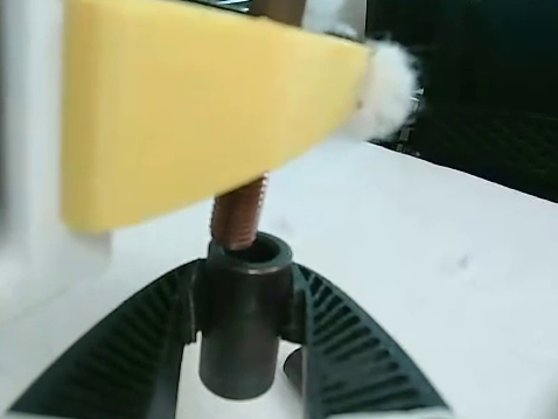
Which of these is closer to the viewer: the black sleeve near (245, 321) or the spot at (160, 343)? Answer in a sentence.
Weighing the black sleeve near (245, 321) against the spot at (160, 343) for camera distance, the nearer is the spot at (160, 343).

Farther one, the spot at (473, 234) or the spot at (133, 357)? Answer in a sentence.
Of the spot at (473, 234) and the spot at (133, 357), the camera is farther from the spot at (473, 234).

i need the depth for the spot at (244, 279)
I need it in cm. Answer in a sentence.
The camera's distance to the spot at (244, 279) comes out to 11.4 centimeters.

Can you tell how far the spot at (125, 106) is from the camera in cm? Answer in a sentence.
In this image, the depth of the spot at (125, 106) is roughly 4.8 centimeters.

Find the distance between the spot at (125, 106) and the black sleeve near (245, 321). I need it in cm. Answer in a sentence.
A string stretched from the spot at (125, 106) to the black sleeve near (245, 321) would measure 7.8 centimeters.

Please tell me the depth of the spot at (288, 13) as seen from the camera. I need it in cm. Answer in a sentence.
The estimated depth of the spot at (288, 13) from the camera is 8.3 centimeters.

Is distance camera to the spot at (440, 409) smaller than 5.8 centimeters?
no

